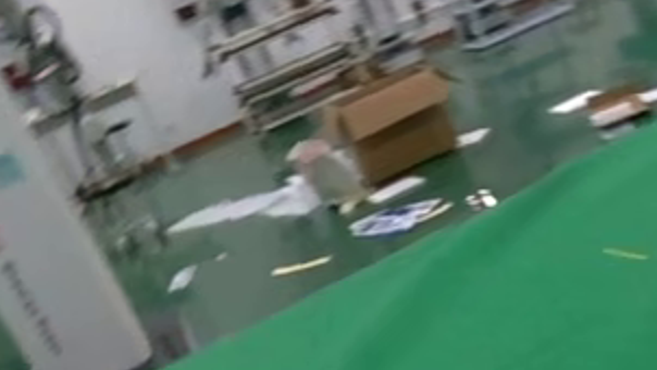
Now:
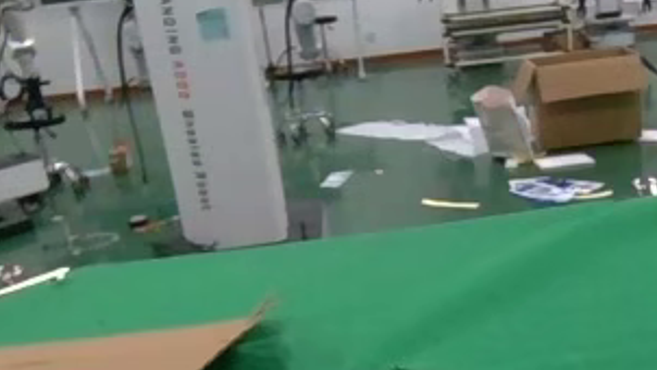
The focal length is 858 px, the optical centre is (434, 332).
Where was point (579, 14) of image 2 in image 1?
[362, 46]
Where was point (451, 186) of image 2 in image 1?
[297, 247]
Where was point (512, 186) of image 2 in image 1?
[355, 229]
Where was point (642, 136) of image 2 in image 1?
[460, 142]
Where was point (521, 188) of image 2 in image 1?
[364, 228]
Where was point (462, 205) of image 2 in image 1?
[314, 264]
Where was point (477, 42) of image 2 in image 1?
[274, 102]
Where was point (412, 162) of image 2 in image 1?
[251, 236]
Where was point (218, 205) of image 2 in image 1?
[70, 346]
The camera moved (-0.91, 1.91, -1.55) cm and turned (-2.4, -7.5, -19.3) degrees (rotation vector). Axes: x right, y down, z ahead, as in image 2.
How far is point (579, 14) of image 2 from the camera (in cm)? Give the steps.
Match in image 1: (362, 46)
Lens distortion: small
Without the rotation = (362, 46) rotated by (2.4, 7.5, 19.3) degrees = (579, 16)
Parallax in y = 16 - 14 = 2 px, too small to triangulate
Depth ≈ 604.4 cm
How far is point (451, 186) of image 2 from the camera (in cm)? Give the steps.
Match in image 1: (297, 247)
Lens distortion: small
Without the rotation = (297, 247) rotated by (2.4, 7.5, 19.3) degrees = (449, 190)
Parallax in y = 190 - 186 = 4 px, too small to triangulate
Depth ≈ 354.4 cm
